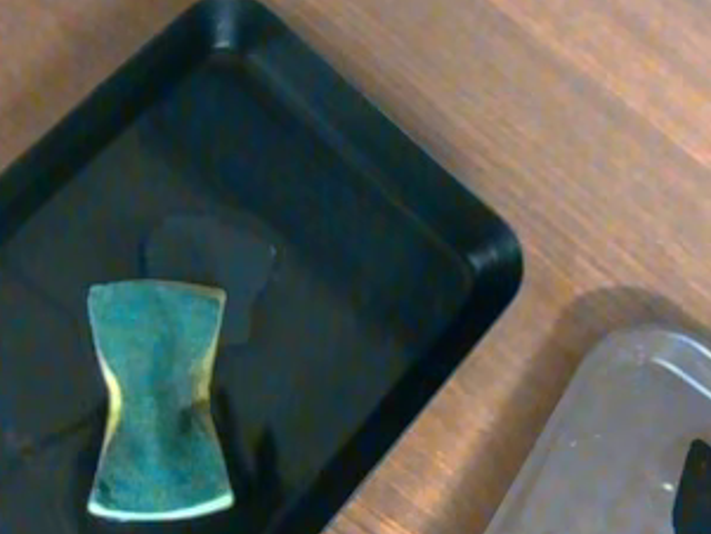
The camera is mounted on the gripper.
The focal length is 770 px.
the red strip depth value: No red strip in this image
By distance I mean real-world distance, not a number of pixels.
measured distance pixel (x=558, y=317) to pixel (x=523, y=43): 14.6 centimetres
distance camera to pixel (x=438, y=329): 36.1 centimetres
black tray visible: Yep
